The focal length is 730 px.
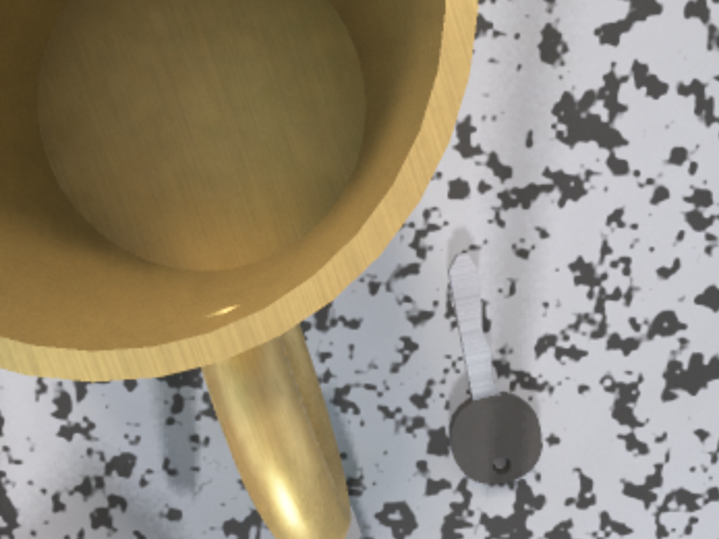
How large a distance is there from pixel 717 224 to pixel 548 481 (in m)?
0.066

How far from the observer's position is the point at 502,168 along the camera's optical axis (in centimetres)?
15.4

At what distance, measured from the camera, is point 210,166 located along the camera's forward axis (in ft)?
0.475

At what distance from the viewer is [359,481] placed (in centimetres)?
15.8

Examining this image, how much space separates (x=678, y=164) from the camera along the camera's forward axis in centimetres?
15.7

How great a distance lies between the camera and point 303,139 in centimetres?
14.6

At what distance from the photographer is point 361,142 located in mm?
147

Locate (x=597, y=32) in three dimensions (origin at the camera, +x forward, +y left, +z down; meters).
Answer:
(0.153, -0.049, -0.049)

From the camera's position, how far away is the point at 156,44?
0.142 m

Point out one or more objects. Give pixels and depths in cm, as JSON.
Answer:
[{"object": "mug", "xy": [94, 69], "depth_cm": 14.1}, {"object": "key", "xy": [487, 407], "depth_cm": 15.5}]

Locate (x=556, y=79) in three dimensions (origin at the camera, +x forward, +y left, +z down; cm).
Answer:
(15.3, -4.0, -3.9)

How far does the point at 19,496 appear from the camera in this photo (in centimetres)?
15.2
